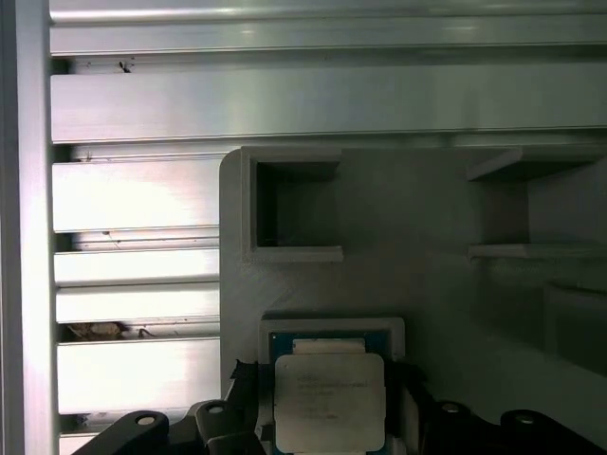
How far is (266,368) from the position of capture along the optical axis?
0.146 metres

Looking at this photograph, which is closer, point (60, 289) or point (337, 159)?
point (337, 159)

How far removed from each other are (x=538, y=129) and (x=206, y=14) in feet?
0.526

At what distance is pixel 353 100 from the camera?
0.168 metres

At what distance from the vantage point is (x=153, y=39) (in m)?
0.168

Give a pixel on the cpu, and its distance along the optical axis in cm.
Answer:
[330, 404], 14.6 cm

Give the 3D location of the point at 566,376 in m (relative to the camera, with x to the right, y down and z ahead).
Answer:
(0.116, 0.063, 0.162)

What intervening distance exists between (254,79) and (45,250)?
11.9 centimetres

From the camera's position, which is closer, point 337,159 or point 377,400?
point 337,159

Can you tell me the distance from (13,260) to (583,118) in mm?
265

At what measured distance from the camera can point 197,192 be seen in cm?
16.5

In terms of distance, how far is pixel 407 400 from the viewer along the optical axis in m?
0.126

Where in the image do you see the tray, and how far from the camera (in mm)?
[397,209], 161 mm

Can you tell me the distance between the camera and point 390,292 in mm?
161

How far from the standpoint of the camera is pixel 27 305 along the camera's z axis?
0.163 metres

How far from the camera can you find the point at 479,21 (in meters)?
0.172

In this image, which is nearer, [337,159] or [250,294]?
[337,159]

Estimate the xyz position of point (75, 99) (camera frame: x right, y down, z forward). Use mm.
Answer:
(-101, -60, 165)

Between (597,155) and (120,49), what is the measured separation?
19.5 cm
